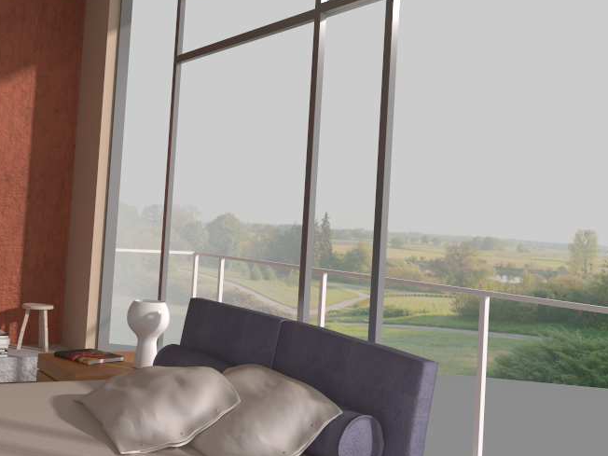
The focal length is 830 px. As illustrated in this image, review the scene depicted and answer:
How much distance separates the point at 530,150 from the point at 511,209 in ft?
5.38

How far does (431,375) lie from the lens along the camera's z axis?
2.69 m

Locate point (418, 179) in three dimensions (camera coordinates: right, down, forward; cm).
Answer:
(309, -133, 2274)

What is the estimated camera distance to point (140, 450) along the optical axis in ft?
8.87

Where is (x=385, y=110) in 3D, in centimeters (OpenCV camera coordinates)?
(35, -51, 359)

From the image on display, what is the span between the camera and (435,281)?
2267 cm

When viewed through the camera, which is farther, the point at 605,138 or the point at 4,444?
the point at 605,138

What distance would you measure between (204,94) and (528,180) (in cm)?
916

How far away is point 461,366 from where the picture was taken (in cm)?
2260

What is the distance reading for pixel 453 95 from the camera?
22.7m

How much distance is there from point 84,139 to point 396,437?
450 centimetres

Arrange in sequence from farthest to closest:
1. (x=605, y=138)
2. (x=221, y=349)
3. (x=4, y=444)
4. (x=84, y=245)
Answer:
1. (x=605, y=138)
2. (x=84, y=245)
3. (x=221, y=349)
4. (x=4, y=444)

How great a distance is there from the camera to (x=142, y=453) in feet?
8.86

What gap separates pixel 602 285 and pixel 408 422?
68.8 ft

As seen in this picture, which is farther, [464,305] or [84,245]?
[464,305]

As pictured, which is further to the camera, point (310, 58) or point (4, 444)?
point (310, 58)

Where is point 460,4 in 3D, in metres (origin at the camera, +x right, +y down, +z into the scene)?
(4.25, -6.11, 22.64)

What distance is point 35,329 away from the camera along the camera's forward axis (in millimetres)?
6519

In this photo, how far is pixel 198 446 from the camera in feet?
9.10

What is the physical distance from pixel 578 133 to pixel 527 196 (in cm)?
211

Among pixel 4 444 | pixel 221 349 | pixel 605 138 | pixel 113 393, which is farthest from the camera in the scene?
pixel 605 138

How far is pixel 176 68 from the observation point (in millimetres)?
5411

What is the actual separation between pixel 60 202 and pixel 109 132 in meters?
0.82
